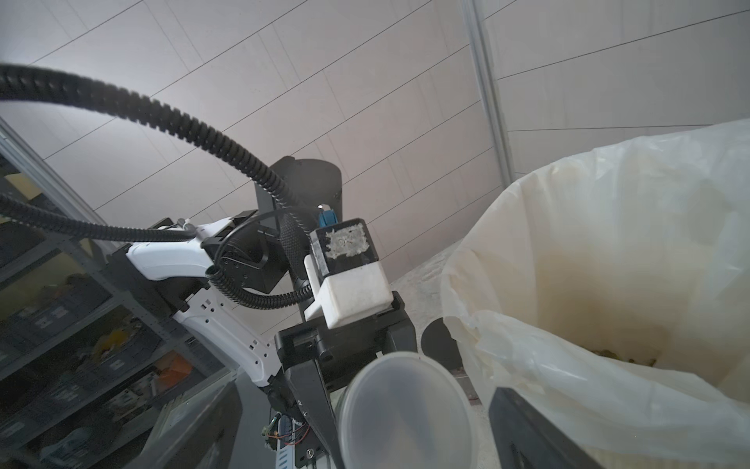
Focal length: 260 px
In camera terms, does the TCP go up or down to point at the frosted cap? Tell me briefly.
Needs to go down.

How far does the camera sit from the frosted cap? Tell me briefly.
Roughly 105mm from the viewpoint.

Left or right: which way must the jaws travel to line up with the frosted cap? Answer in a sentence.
Pretty sure it's right.

